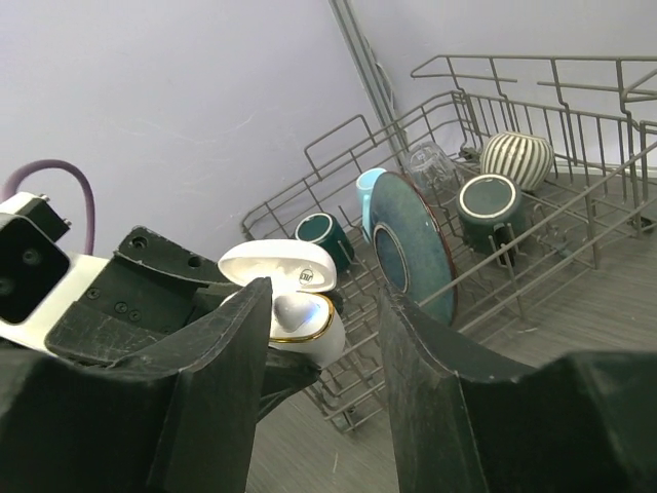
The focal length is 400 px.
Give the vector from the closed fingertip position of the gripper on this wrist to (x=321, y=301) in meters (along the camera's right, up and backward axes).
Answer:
(0.000, -0.004, -0.007)

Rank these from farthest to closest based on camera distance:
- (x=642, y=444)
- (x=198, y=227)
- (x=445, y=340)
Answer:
(x=198, y=227) → (x=445, y=340) → (x=642, y=444)

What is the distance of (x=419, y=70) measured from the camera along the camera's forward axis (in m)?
0.806

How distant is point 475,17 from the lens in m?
0.657

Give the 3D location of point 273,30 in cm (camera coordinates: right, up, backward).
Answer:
(-10.4, 39.6, -73.3)

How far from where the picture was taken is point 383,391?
1.731ft

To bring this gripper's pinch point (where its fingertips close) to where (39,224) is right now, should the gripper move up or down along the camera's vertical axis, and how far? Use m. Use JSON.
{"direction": "up", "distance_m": 0.029}

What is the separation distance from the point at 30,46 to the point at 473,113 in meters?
0.707

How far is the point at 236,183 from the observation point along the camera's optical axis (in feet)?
2.458

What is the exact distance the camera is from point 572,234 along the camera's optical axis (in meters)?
0.578

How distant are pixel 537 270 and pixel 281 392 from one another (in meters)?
0.502

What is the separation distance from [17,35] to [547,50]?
0.759m

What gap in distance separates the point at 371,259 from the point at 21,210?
1.868ft

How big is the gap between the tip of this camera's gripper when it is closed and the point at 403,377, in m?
0.057

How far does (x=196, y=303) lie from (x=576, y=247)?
0.546m

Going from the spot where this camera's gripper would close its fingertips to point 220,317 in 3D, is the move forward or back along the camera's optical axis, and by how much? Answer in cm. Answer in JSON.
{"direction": "back", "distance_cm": 4.5}

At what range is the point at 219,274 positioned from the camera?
0.659 feet

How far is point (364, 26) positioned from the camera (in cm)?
82.2

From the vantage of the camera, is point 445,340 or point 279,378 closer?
point 445,340

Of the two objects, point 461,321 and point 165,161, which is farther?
point 165,161

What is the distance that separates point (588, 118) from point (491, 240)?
0.980ft

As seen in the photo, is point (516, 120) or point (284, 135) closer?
point (516, 120)

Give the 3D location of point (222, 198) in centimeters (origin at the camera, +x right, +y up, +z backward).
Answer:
(-19.8, 8.7, -73.9)

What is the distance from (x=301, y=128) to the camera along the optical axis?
31.78 inches

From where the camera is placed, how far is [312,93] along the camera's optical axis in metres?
0.807

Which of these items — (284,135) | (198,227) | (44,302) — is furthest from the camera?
(284,135)

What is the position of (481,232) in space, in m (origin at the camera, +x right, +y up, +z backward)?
(0.200, 0.018, -0.529)
